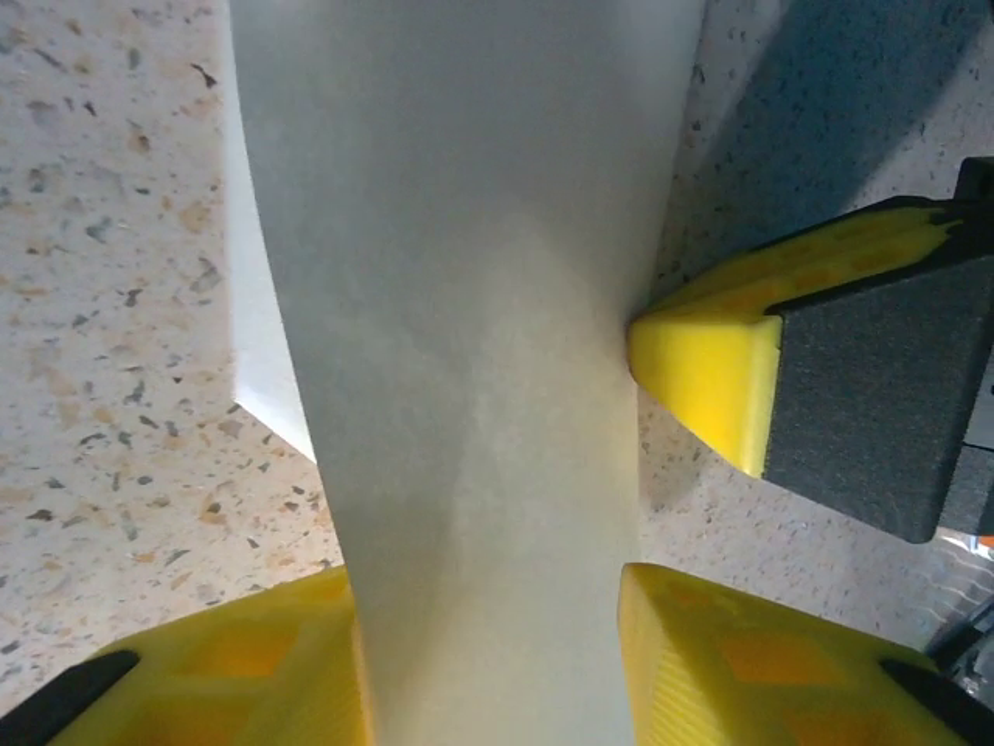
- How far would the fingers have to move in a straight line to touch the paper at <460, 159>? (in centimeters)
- 7.3 cm.
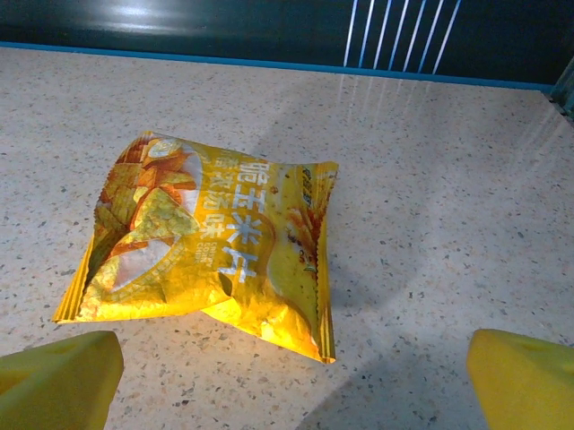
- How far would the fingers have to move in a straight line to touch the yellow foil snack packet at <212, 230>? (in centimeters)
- 8.5 cm.
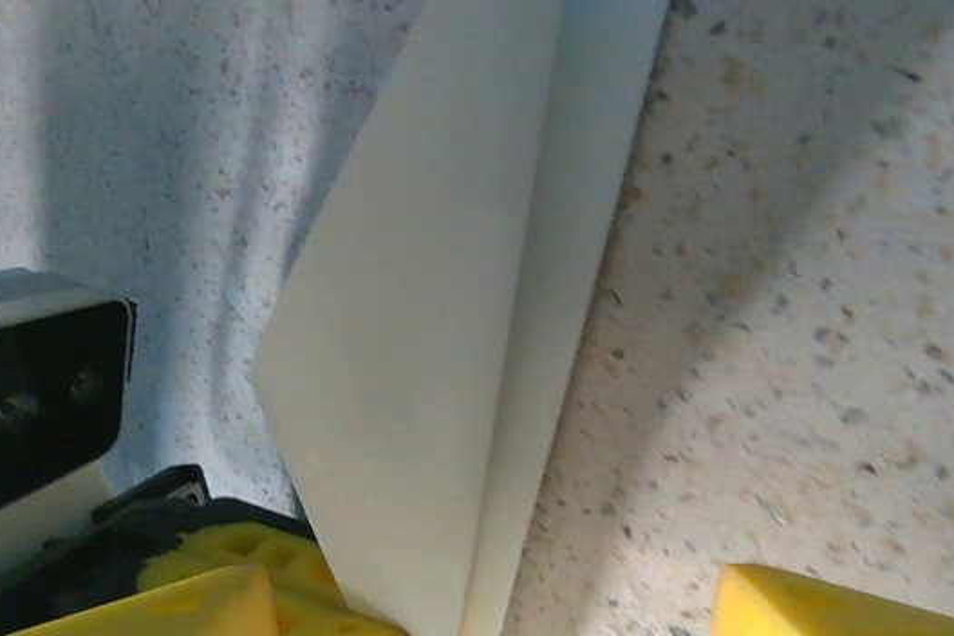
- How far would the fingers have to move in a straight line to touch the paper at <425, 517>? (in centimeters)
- 5.4 cm.
